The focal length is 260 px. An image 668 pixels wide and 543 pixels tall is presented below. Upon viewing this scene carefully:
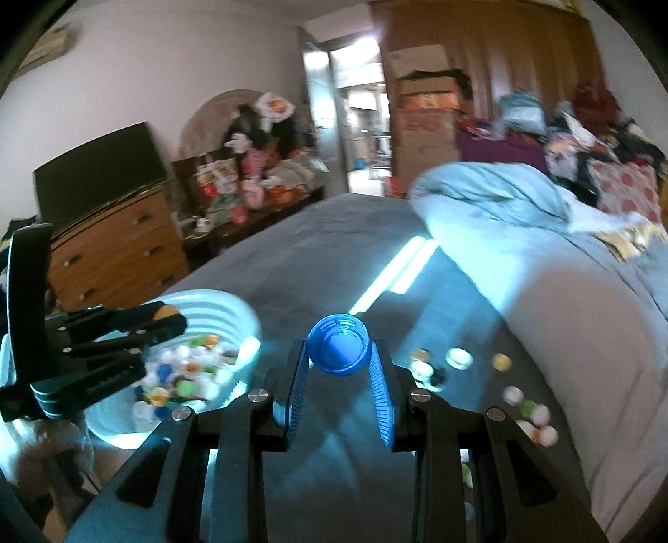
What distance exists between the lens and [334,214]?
1.096 metres

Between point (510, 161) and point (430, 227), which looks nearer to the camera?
point (430, 227)

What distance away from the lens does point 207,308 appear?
0.449m

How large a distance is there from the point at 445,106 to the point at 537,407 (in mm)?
1695

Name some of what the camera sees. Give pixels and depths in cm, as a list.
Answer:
- white basket (226, 311): 43.4 cm
- blue bottle cap (338, 350): 11.7 cm

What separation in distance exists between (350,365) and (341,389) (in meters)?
0.296

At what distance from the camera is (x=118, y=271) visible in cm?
92.8

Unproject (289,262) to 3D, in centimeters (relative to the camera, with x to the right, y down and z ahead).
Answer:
(-13.2, -5.6, 75.7)

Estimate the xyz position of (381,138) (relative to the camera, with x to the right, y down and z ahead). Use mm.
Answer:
(946, -2850, 4489)

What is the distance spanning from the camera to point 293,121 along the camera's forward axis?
1862 mm

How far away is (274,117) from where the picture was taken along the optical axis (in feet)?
5.460

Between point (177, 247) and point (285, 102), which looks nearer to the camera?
point (177, 247)

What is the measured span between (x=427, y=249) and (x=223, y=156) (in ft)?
5.227

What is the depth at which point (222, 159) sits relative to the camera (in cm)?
158.0

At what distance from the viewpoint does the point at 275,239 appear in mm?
923

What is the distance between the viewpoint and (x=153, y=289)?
3.694ft

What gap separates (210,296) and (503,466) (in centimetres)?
48.8

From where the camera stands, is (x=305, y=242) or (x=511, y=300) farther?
(x=305, y=242)
